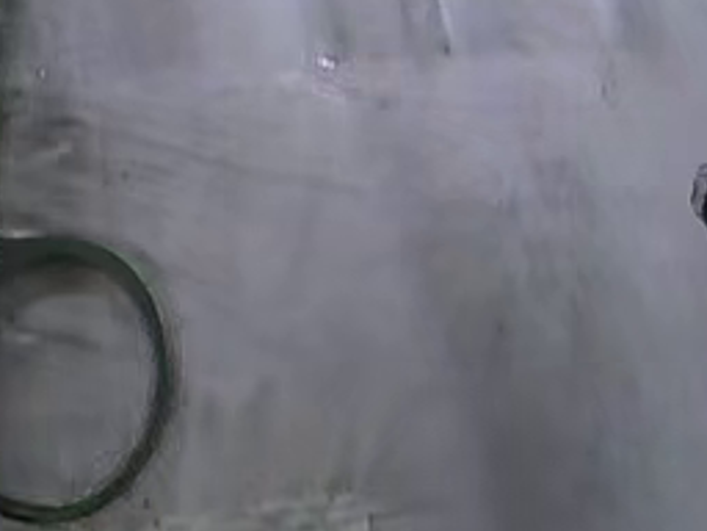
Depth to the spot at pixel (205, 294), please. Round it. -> 5 in
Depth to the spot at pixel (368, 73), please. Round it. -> 5 in
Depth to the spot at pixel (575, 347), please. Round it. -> 5 in
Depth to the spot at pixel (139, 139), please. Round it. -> 5 in
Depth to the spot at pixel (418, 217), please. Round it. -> 5 in
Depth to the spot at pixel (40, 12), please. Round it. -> 5 in
